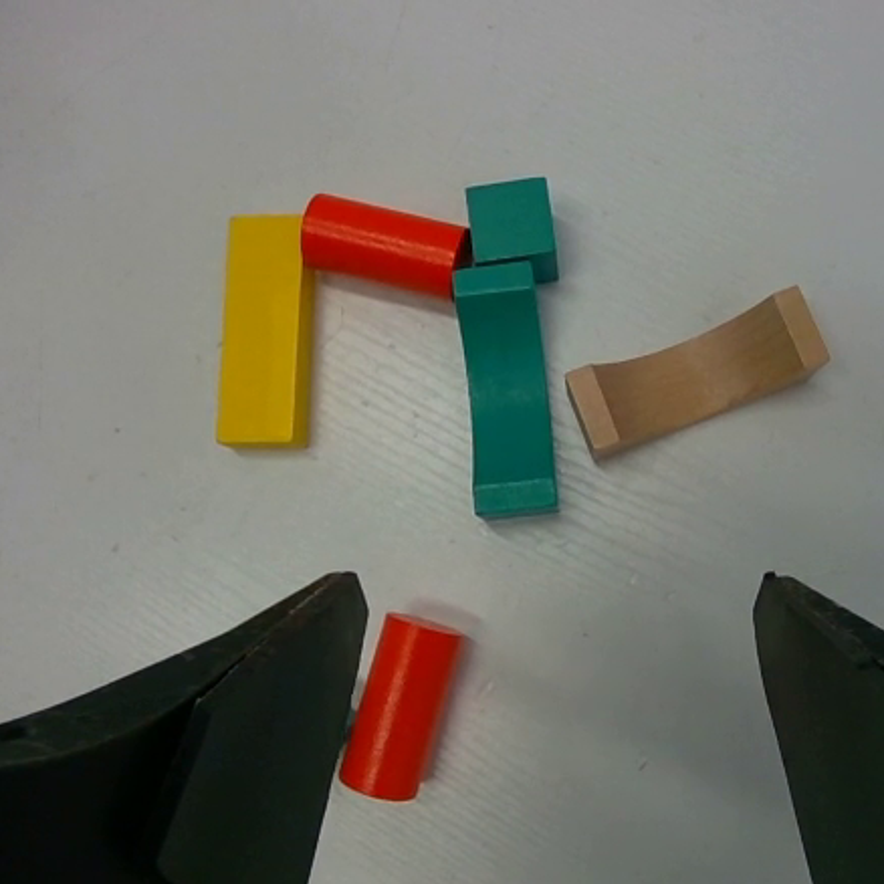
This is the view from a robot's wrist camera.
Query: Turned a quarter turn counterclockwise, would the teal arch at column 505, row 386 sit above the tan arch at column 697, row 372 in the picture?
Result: no
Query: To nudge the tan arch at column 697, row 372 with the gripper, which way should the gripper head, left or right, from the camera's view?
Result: right
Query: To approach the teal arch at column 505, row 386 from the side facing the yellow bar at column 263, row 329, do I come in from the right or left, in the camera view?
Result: left
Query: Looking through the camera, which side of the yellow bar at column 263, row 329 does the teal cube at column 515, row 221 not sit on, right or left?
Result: left
